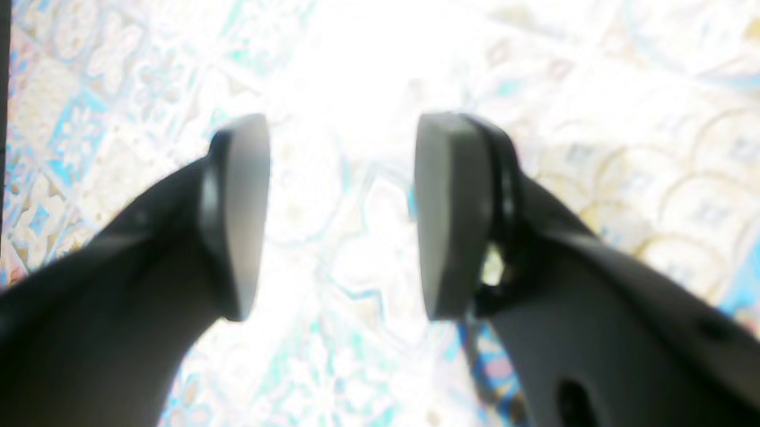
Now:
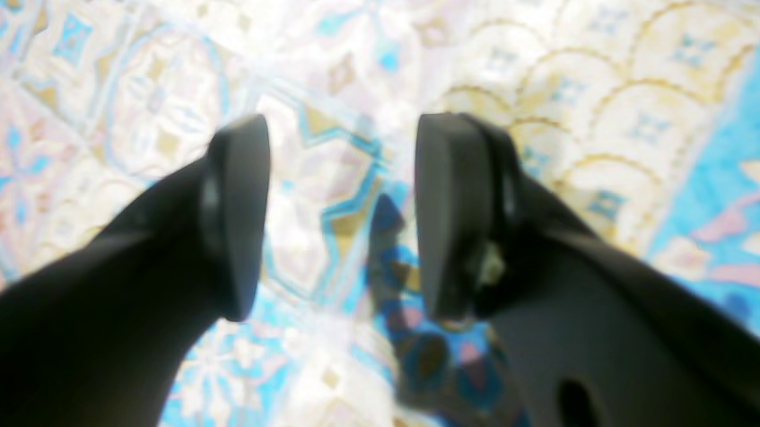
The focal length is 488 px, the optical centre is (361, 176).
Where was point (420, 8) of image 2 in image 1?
[510, 109]
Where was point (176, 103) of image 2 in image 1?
[303, 180]
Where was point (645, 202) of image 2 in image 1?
[711, 276]
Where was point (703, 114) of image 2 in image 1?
[758, 203]
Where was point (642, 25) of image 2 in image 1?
[702, 127]
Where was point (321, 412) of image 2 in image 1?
out of view
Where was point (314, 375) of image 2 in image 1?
[419, 415]
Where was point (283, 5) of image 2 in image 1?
[394, 104]
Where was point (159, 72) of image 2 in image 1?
[289, 154]
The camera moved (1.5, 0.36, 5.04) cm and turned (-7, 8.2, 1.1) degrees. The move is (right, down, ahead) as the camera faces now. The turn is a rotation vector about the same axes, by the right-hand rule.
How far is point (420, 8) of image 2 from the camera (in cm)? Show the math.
Match in image 1: (510, 109)
Lens distortion: small
With the camera's turn undone = (510, 109) rotated by (7, -8.2, -1.1) degrees = (437, 48)
Shift in y = 48 - 8 = 40 px
Pixels from centre = 48 - 176 = -128 px
Depth = (focal length * move down - pixels from centre * move ahead) / shift = (488 * 0.36 - (-128) * 5.04) / 40 = (175.68 - (-645.12)) / 40 = 820.8 / 40 = 20.5 cm
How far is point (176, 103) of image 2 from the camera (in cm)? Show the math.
Match in image 1: (303, 180)
Lens distortion: small
With the camera's turn undone = (303, 180) rotated by (7, -8.2, -1.1) degrees = (229, 121)
Shift in x = 229 - 176 = 53 px
Pixels from centre = 229 - 361 = -132 px
Depth = (focal length * move right - pixels from centre * move ahead) / shift = (488 * 1.5 - (-132) * 5.04) / 53 = (732 - (-665.28)) / 53 = 1397.28 / 53 = 26.4 cm
